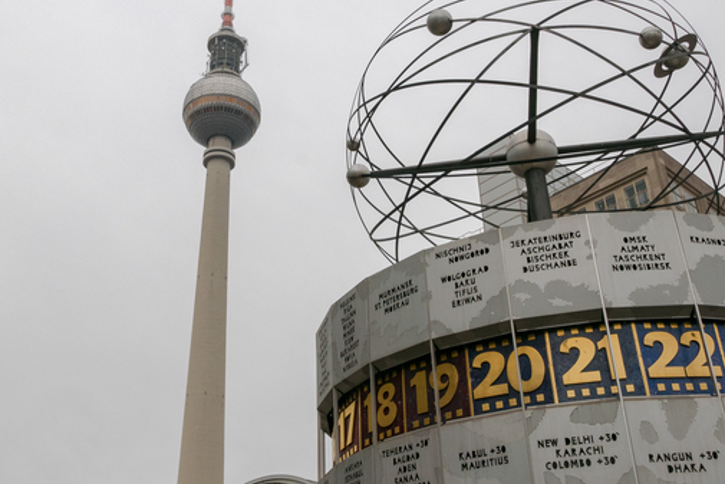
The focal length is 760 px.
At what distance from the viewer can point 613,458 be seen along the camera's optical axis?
11994mm

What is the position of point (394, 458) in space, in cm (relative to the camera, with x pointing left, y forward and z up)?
(-58, 1395, -397)

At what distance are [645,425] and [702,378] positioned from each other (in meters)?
1.43

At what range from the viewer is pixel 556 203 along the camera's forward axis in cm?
5253

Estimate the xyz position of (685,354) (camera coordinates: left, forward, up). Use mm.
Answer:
(-5429, 12914, -1882)

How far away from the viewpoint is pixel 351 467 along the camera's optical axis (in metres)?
15.1

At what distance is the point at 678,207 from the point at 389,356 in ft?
127

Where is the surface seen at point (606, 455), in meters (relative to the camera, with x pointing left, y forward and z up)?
(-3.83, 12.02, -3.36)

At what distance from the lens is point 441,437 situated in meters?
13.3

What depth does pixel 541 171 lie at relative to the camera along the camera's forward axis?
16609 mm

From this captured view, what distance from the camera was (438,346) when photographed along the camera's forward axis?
14.3 metres

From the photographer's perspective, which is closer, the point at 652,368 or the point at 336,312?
the point at 652,368

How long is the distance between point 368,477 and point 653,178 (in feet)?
129

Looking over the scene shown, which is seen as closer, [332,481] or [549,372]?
[549,372]

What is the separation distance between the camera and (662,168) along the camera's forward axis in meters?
48.5

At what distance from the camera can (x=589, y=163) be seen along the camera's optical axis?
19307mm

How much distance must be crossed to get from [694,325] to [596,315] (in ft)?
5.53

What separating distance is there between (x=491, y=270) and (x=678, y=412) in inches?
155

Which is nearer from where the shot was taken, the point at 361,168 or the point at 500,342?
the point at 500,342

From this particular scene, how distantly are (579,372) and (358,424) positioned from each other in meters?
4.85

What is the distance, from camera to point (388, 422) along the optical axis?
47.9 feet
